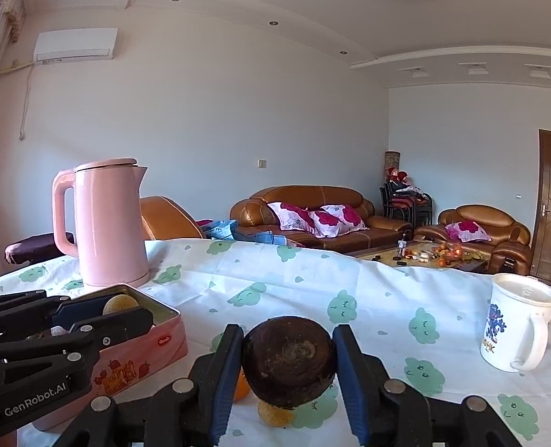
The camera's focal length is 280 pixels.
In this image, which is closer: pixel x=435, y=199 or pixel x=511, y=381?
Pixel x=511, y=381, it seems.

Does pixel x=261, y=79 or pixel x=334, y=414 sit farther from the camera?
The farther one is pixel x=261, y=79.

Identify the one closer to the camera: pixel x=406, y=275 or pixel x=386, y=255.
pixel x=406, y=275

Find the distance between pixel x=406, y=275 and pixel x=435, y=199.
I'd say 414 centimetres.

Not the pixel distance, the real one: how far is pixel x=353, y=123 from pixel x=261, y=79?
163 centimetres or so.

In this photo, does pixel x=353, y=123 lie less than 200 centimetres from the point the shot was taken from?
No

Length of the straight line joining pixel x=511, y=381 and pixel x=386, y=255?
It's about 176 centimetres.

